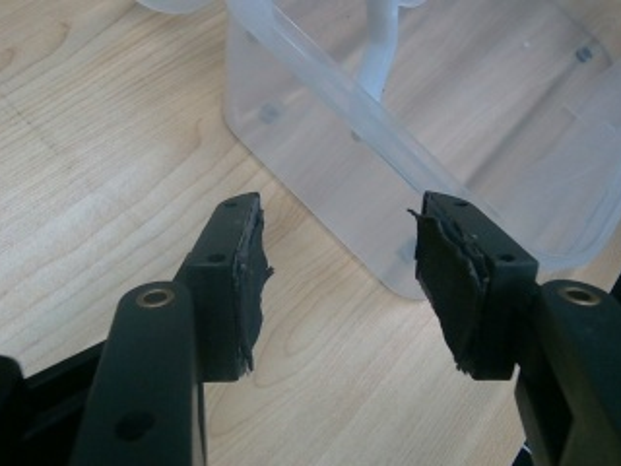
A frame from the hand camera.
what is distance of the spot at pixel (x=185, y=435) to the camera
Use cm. 4.9 cm
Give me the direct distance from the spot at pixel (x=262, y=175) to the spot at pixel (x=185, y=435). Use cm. 20.2 cm
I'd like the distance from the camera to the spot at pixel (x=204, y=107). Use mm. 248 mm
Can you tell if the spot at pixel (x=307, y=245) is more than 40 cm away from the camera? no
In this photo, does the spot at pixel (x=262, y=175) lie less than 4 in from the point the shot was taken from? no
